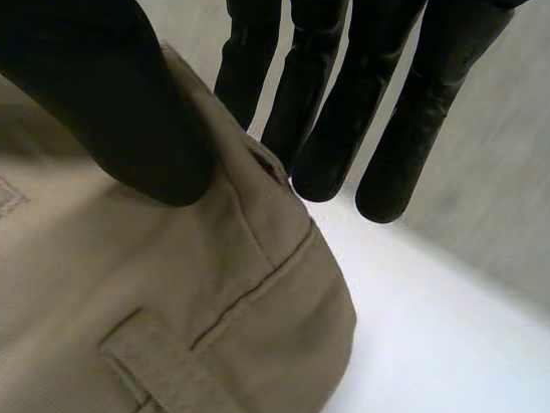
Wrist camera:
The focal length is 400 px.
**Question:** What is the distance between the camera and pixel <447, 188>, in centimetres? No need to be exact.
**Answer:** Pixel <447, 188> sits about 55cm away.

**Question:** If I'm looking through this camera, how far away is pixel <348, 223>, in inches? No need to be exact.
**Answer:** Depth: 20in.

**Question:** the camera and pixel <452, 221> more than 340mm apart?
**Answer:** yep

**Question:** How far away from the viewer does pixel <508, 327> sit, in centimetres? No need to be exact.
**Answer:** I'd estimate 42cm.

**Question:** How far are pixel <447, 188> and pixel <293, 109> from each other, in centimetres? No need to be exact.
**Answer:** Just about 47cm.

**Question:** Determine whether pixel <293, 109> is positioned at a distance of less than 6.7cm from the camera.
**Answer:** nope

